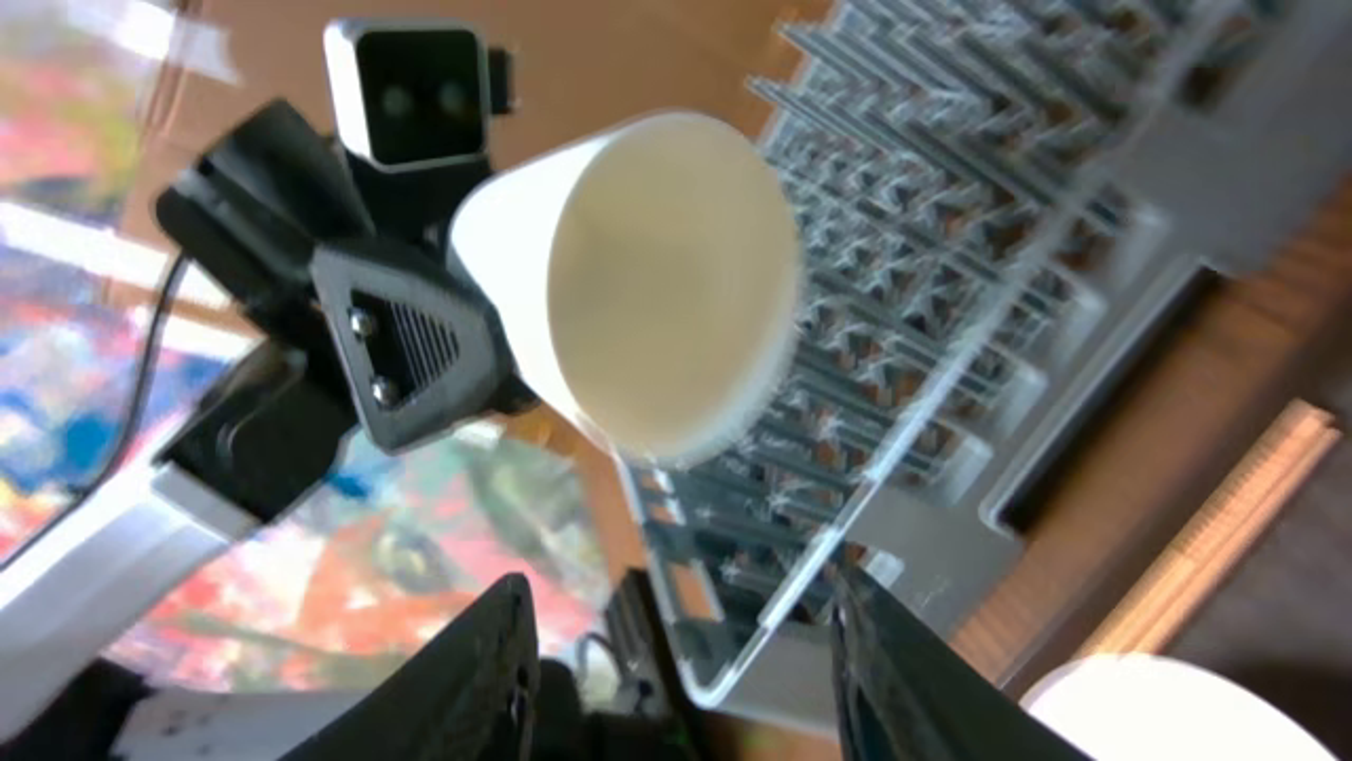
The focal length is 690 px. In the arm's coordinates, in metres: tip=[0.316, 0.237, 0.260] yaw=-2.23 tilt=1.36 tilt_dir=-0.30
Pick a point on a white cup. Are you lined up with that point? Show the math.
White cup: at (626, 242)
Where the gripper would land if it went straight down: right of the picture
Offset right in the picture ≈ 0.000 m
Offset up in the picture ≈ 0.080 m
Picture right, in the arm's axes = (cos(yaw), sin(yaw)) = (cos(-2.23), sin(-2.23)) = (-0.612, -0.790)
Picture up, in the arm's axes = (-sin(yaw), cos(yaw)) = (0.790, -0.612)
Move = offset right · picture right + offset up · picture up = 0.000 · (-0.612, -0.790) + 0.080 · (0.790, -0.612) = (0.063, -0.049) m
Target = tip + move = (0.316, 0.237) + (0.063, -0.049) = (0.379, 0.188) m
Distance to move = √(0.063² + (-0.049)²) = 0.080 m
Lined up (within 0.02 m)? 0.080 ≥ 0.02, so no
